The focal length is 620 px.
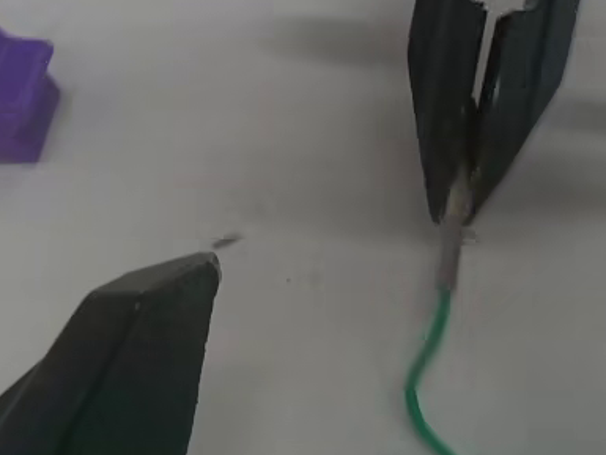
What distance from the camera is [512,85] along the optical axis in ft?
0.42

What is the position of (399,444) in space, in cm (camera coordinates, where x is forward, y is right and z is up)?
(13.9, 2.2, -4.9)

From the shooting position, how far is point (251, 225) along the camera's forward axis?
17.7cm

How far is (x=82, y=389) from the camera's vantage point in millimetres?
65

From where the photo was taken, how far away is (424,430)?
5.40 inches

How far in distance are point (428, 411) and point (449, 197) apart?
0.163 feet

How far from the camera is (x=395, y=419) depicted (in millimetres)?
142

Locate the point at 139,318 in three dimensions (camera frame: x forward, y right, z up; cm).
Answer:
(7.6, -1.9, -1.1)

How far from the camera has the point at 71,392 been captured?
65 mm

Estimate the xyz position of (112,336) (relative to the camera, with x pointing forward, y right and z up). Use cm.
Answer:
(7.2, -2.1, -1.2)

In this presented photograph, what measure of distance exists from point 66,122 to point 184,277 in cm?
14.8

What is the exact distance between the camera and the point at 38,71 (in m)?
0.20

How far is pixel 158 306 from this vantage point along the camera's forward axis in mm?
81

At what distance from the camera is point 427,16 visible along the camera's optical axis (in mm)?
132
